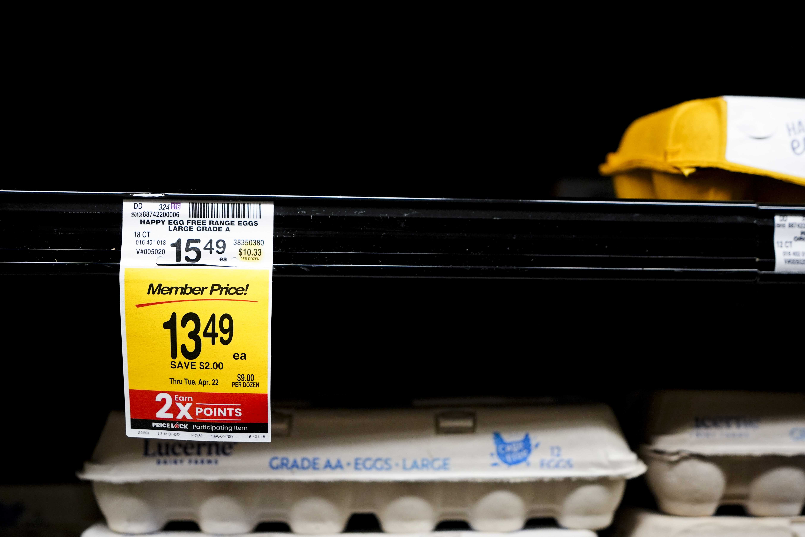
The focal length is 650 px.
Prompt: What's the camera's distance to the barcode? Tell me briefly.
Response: The barcode sits about 11.7 inches away.

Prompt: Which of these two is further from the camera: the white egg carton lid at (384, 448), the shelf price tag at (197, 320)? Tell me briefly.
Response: the white egg carton lid

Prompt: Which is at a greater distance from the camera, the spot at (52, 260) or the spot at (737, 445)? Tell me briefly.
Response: The spot at (737, 445), I'd say.

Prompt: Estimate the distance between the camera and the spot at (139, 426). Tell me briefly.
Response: Approximately 12.1 inches.

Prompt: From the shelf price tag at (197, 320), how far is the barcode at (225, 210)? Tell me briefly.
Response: It's about 2.1 inches.

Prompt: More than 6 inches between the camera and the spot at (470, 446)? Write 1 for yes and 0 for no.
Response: 1

